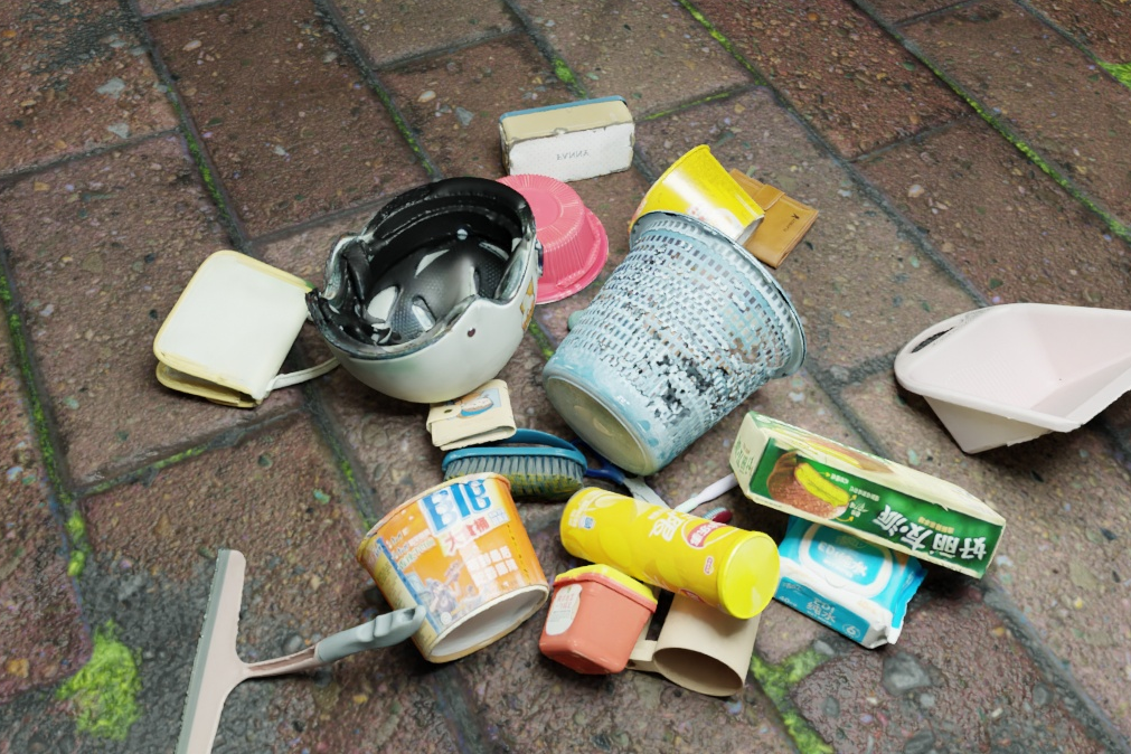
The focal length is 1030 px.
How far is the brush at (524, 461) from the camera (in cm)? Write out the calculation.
Edges: (447, 452), (581, 488)
True size parallel to the image plane ≈ 13.9 cm
Apparent size = √((581 - 447)² + (488 - 452)²) = 139 px
Distance = focal length × true size / apparent size = 1030 × 13.9 / 139 = 103.0 cm
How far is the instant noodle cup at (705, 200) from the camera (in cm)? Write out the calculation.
Edges: (632, 216), (764, 216)
True size parallel to the image plane ≈ 15.5 cm
Apparent size = 764 - 632 = 132 px
Distance = focal length × true size / apparent size = 1030 × 15.5 / 132 = 120.9 cm
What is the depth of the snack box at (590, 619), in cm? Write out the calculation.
Edges: (617, 570), (568, 667)
True size parallel to the image plane ≈ 9.6 cm
Apparent size = √((617 - 568)² + (667 - 570)²) = 109 px
Distance = focal length × true size / apparent size = 1030 × 9.6 / 109 = 90.7 cm
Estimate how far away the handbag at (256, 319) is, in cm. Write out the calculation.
Edges: (156, 359), (336, 359)
True size parallel to the image plane ≈ 19.4 cm
Apparent size = 336 - 156 = 180 px
Distance = focal length × true size / apparent size = 1030 × 19.4 / 180 = 111.0 cm
